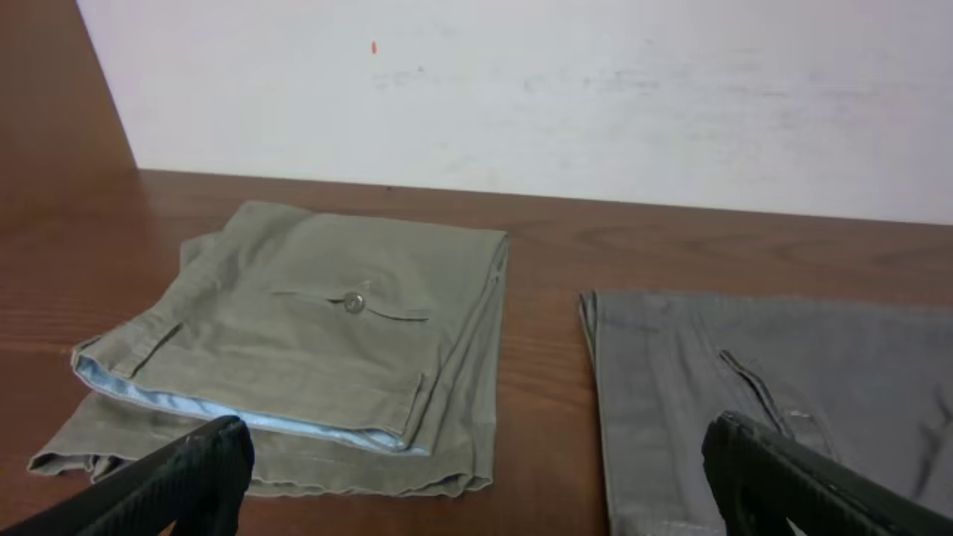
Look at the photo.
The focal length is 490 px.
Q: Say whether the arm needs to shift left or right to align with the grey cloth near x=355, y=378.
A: left
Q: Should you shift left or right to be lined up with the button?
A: left
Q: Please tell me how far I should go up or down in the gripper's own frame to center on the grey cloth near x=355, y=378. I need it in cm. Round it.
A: down by 12
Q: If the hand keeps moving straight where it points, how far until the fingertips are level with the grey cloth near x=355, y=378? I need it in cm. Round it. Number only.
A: 17
